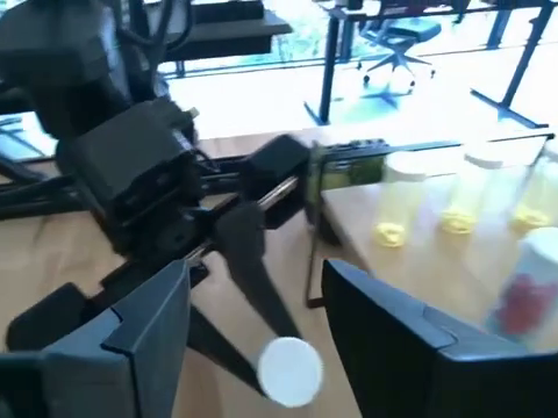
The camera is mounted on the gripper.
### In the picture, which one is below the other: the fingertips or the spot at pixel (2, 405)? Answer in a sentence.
The spot at pixel (2, 405) appears below the fingertips in the picture.

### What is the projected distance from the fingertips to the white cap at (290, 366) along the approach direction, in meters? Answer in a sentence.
Moving straight along its axis, the tool tip reaches the level of the white cap at (290, 366) after 0.026 m.

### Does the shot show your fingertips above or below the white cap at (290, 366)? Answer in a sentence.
The fingertips appear above the white cap at (290, 366) in the shot.

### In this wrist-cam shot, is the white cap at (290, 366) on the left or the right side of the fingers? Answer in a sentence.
To grasp the white cap at (290, 366), the jaws have to slide right.

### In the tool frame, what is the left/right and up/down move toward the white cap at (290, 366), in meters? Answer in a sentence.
The alignment correction needed for the white cap at (290, 366) in gripper coordinates is 0.015 m right and 0.058 m down.

